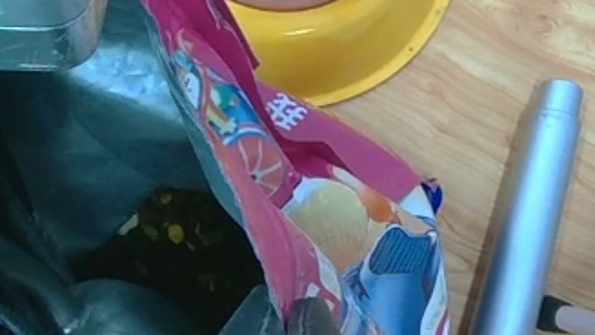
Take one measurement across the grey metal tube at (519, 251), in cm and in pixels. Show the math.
Actual size ~ 3.8 cm
Edge pixels: (483, 244), (552, 259)
Apparent size = sqrt((552 - 483)**2 + (259 - 244)**2) = 71 px
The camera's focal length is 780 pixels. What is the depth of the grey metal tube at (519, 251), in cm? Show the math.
Distance = focal length * actual size / apparent size = 780 * 3.8 / 71 = 41.7 cm
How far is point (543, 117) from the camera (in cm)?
44.0
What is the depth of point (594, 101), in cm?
46.6
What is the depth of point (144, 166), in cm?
27.4
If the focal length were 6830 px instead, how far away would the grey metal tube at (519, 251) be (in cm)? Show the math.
Distance = focal length * actual size / apparent size = 6830 * 3.8 / 71 = 365.5 cm
